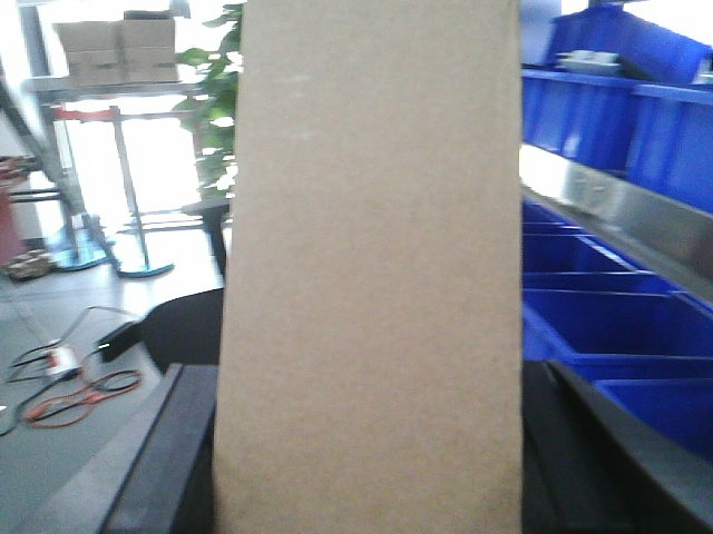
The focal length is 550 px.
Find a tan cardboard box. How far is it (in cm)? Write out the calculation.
Location: (373, 223)
Endpoints: (230, 267), (520, 267)
Size in pixels = 520 - 230 = 290 px
True size ≈ 4.6 cm
Depth = focal length · true size / size in pixels = 550 · 4.6 / 290 = 8.7 cm
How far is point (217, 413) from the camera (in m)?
0.086
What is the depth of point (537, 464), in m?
0.082
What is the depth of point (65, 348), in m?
2.440
